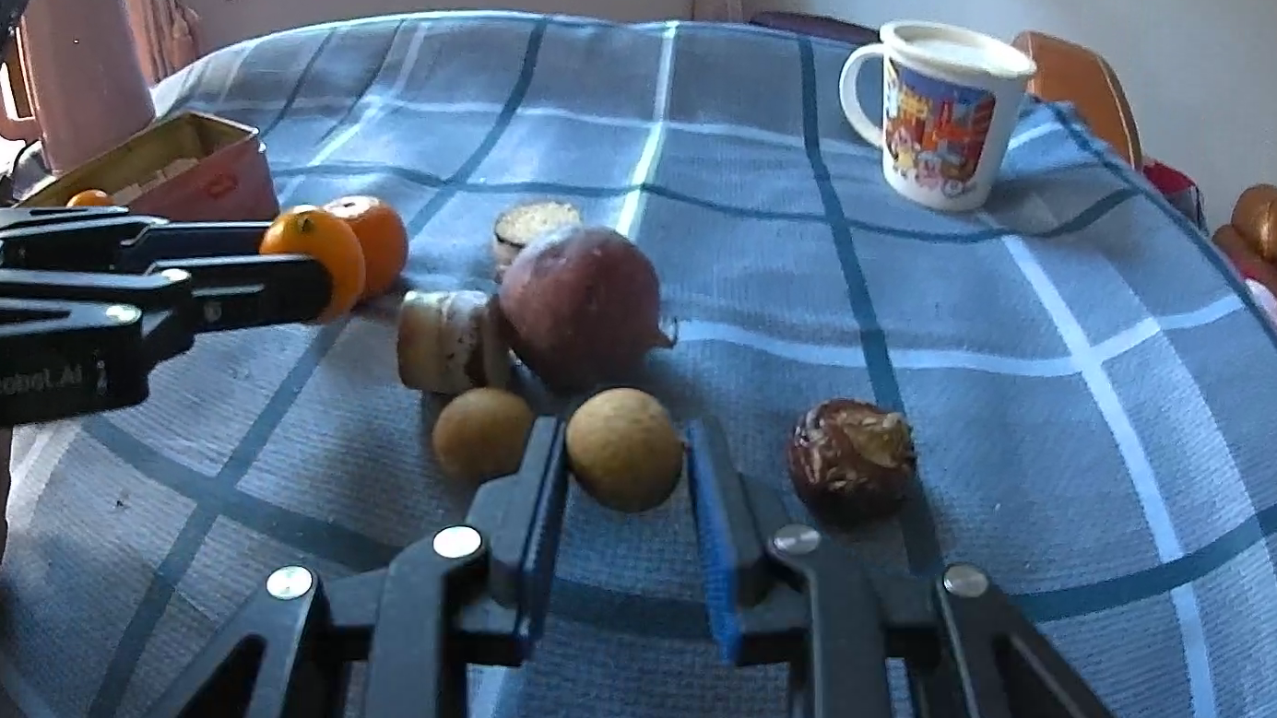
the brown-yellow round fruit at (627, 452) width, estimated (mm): 22
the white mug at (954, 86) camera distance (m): 0.25
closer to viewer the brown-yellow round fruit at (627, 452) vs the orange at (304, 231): brown-yellow round fruit
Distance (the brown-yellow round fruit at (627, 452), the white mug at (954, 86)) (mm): 267
